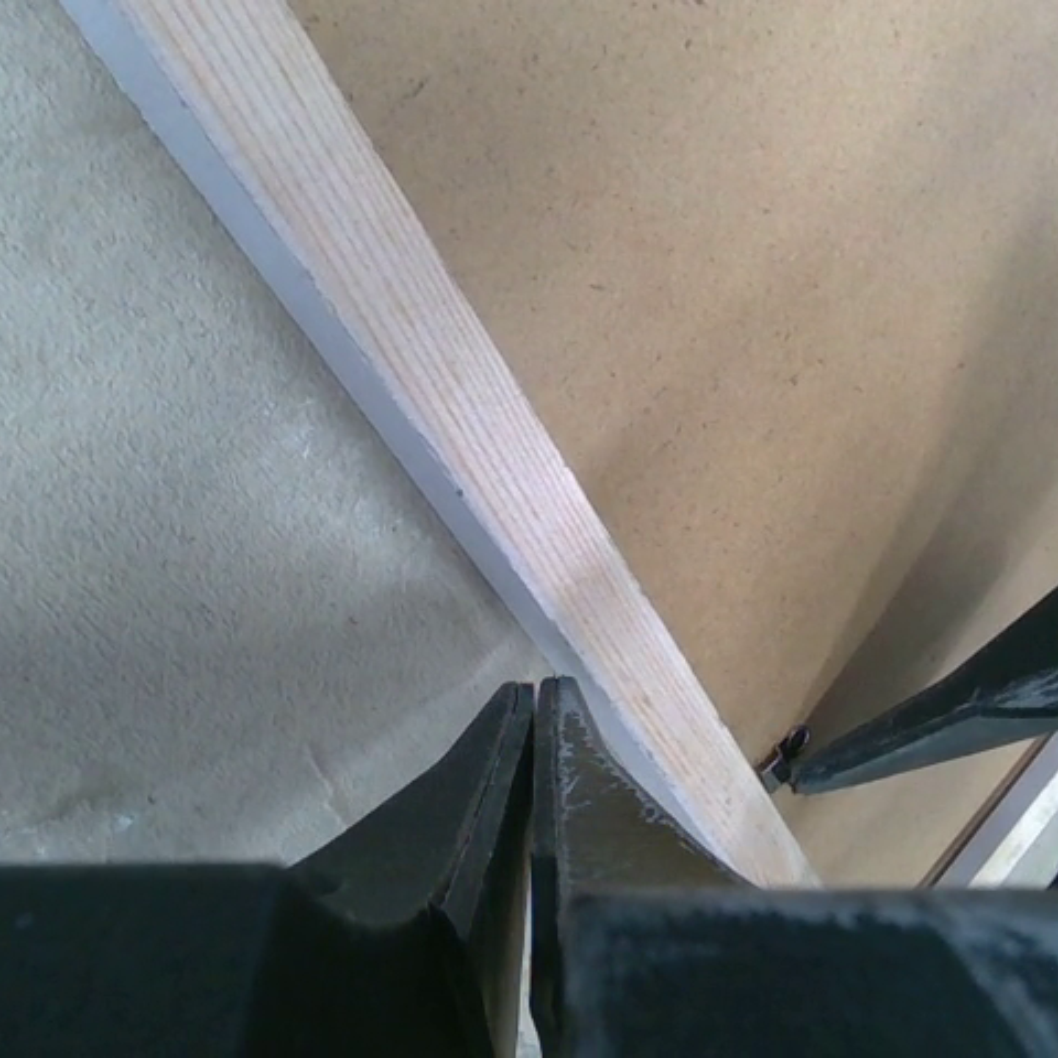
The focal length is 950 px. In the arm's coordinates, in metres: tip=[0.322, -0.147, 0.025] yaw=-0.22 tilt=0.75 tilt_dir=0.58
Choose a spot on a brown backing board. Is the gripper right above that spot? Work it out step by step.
Brown backing board: at (902, 258)
Going straight down, the gripper lands at: (495, 663)
Gap right in the image ≈ 0.089 m
Gap up in the image ≈ 0.065 m
Image right, in the arm's axes = (cos(yaw), sin(yaw)) = (cos(-0.22), sin(-0.22)) = (0.976, -0.218)
Image up, in the arm's axes = (-sin(yaw), cos(yaw)) = (0.218, 0.976)
Move = gap right × image right + gap up × image up = 0.089 × (0.976, -0.218) + 0.065 × (0.218, 0.976) = (0.101, 0.044) m
Target = tip + move = (0.322, -0.147) + (0.101, 0.044) = (0.423, -0.103) m
Distance to move = √(0.101² + 0.044²) = 0.110 m
Lined up (within 0.02 m)? 0.110 ≥ 0.02, so no
